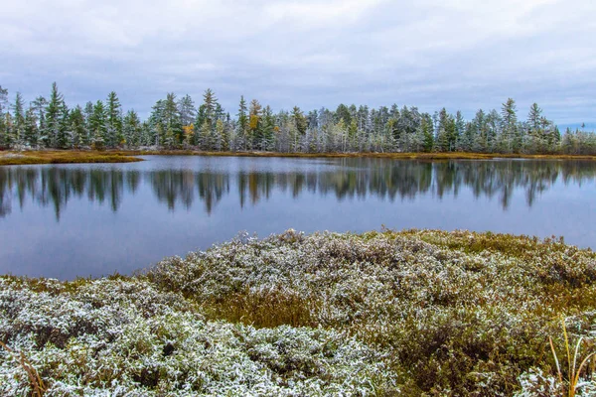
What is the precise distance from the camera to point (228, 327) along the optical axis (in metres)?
6.48

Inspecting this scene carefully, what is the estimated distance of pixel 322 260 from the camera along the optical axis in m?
11.8

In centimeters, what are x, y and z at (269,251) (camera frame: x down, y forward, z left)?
(190, 1307, 101)

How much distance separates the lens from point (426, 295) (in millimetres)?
8688

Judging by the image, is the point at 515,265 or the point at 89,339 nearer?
the point at 89,339

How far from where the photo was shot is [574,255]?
11.8m

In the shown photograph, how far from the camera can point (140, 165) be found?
201 feet

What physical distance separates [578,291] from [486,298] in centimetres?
281

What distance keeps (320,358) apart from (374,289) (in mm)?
3823

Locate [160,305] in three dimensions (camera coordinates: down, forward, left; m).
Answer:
(2.34, 8.01, 3.02)

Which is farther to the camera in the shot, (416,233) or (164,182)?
(164,182)

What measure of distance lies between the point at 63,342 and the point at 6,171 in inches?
2065

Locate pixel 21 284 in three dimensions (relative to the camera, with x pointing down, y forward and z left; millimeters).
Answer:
(2218, 9422, 7143)

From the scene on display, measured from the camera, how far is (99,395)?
4.00m

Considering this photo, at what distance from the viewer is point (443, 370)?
16.6 feet

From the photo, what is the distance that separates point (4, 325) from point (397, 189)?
115 feet

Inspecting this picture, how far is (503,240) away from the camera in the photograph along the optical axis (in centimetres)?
1480

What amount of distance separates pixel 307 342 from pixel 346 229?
14243mm

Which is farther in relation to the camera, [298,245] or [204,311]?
[298,245]

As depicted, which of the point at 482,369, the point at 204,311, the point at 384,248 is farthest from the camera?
the point at 384,248

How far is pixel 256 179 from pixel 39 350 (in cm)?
3892

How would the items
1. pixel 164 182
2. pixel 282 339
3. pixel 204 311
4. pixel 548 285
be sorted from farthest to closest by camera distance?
pixel 164 182
pixel 548 285
pixel 204 311
pixel 282 339

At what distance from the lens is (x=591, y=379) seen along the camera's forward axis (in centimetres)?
409
